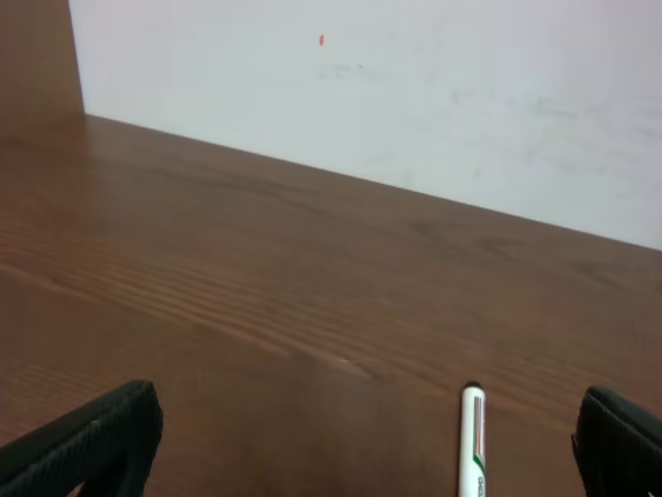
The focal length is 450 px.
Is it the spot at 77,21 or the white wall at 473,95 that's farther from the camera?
Seen from the camera, of the spot at 77,21 and the white wall at 473,95 the further one is the spot at 77,21.
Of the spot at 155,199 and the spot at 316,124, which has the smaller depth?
Between the spot at 155,199 and the spot at 316,124, the one closer to the camera is the spot at 155,199.
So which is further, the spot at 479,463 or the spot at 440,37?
Of the spot at 479,463 and the spot at 440,37, the camera is farther from the spot at 440,37.
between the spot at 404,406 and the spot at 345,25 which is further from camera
Of the spot at 404,406 and the spot at 345,25, the camera is farther from the spot at 345,25.
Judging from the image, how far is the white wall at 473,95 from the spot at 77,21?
The distance separating the white wall at 473,95 and the spot at 77,21 is roughly 0.540 metres.
